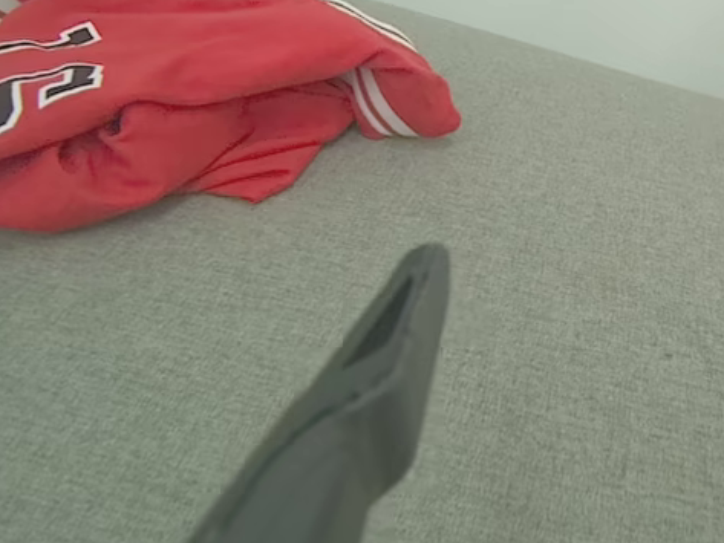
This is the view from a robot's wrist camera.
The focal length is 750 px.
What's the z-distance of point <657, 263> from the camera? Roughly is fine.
11 inches
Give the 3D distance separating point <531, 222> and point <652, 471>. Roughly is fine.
4 inches
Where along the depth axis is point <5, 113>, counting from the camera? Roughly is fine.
10 inches
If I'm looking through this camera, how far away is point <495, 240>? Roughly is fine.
11 inches
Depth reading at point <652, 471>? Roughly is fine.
8 inches
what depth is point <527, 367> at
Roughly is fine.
9 inches
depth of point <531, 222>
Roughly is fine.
11 inches
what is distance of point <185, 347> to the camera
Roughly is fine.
9 inches
